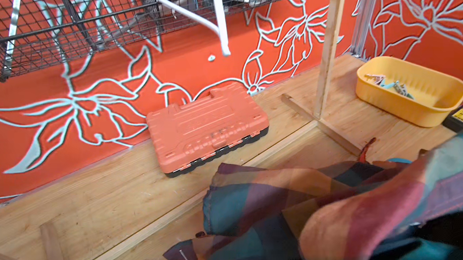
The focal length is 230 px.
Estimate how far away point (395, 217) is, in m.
0.12
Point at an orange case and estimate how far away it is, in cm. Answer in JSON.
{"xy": [197, 131], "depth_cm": 52.5}
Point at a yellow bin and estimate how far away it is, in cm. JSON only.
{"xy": [439, 91], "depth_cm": 62.1}
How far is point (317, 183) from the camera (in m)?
0.27
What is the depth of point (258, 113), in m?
0.55
